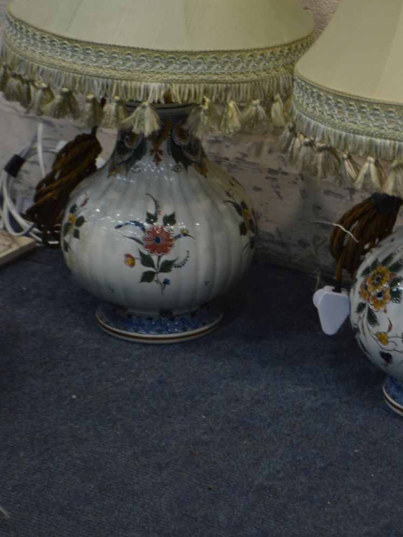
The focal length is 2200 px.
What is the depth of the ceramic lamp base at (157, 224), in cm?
221.9
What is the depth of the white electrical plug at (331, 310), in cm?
221.9
